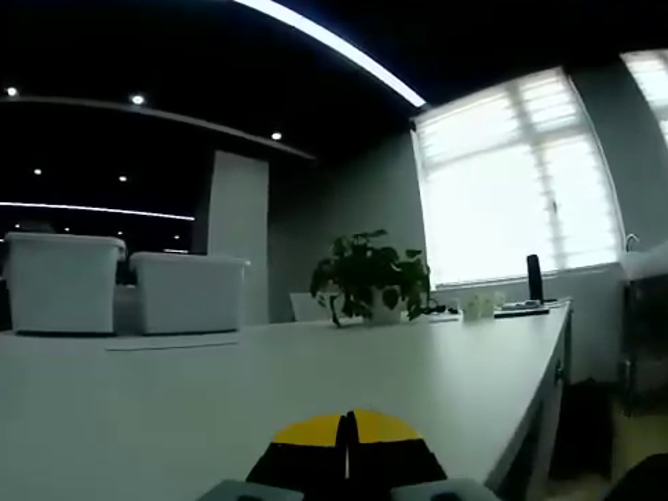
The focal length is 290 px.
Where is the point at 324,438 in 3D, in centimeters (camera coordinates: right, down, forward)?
(-0.4, 6.3, 8.3)

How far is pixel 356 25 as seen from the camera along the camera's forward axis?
1.97 m

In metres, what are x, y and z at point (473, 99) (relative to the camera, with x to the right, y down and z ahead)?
(1.291, -1.463, 2.269)

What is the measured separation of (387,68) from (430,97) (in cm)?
87.9

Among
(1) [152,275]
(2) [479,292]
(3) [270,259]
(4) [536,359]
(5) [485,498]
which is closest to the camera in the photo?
(5) [485,498]

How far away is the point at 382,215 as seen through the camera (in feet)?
9.86

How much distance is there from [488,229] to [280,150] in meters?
2.56

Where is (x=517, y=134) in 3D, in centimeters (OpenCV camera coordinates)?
(152.8, -102.3, 196.8)

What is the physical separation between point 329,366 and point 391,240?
262.1cm

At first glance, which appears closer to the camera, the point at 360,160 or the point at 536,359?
the point at 536,359

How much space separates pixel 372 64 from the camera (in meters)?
1.89

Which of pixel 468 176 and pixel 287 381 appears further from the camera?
pixel 468 176

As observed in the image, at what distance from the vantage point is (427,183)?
8.703 ft

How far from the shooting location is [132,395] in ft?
0.63

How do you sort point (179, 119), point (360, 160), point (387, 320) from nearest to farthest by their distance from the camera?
point (387, 320) → point (179, 119) → point (360, 160)

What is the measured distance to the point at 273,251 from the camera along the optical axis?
4.33m

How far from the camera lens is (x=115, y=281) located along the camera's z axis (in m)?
0.66

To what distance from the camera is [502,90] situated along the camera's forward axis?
205.5 centimetres

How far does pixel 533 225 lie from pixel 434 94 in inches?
65.79

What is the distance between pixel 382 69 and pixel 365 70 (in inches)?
5.13

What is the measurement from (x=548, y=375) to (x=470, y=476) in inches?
8.23

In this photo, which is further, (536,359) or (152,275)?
(152,275)

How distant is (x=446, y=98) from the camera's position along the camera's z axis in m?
2.47
